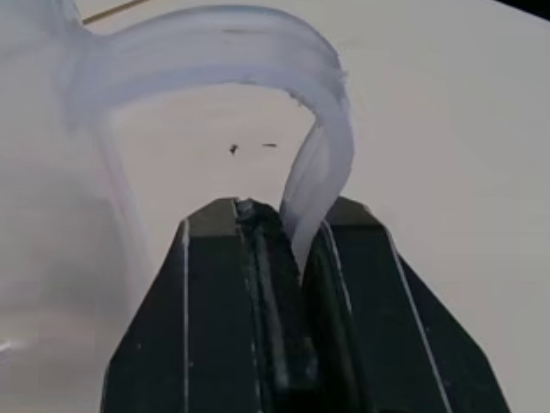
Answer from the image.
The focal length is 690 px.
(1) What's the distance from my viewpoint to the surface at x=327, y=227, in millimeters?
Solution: about 71 millimeters
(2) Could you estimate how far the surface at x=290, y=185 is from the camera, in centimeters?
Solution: about 7.7 centimeters
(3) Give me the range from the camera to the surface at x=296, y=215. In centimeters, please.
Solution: about 7.4 centimeters
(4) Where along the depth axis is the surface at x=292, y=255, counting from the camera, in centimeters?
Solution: about 7.1 centimeters
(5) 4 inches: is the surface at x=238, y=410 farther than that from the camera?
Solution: no
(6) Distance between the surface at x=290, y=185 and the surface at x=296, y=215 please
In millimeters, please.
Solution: about 4 millimeters
